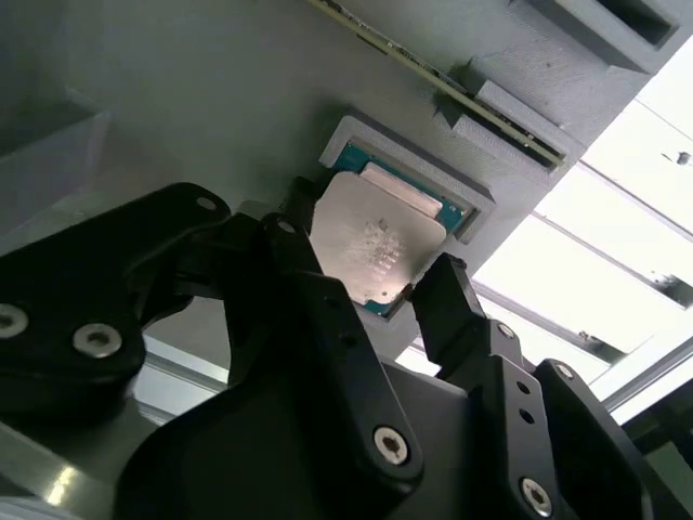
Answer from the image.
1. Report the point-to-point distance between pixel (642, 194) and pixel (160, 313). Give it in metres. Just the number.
0.165
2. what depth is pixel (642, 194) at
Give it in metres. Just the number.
0.155
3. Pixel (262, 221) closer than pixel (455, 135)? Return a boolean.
True
